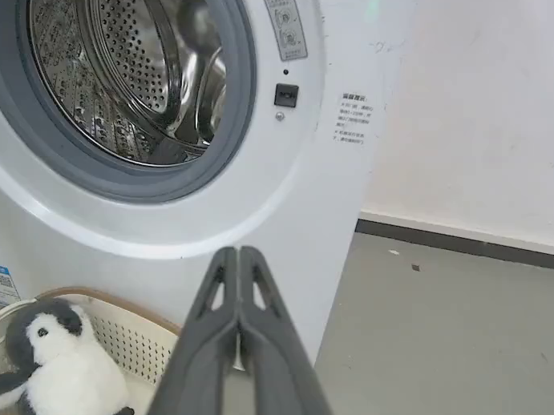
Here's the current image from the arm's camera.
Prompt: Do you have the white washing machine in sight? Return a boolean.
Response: True

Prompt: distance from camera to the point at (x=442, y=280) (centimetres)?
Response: About 95.0 cm.

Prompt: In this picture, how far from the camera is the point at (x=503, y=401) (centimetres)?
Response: About 68.8 cm.

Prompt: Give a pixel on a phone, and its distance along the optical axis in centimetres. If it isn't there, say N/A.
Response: N/A

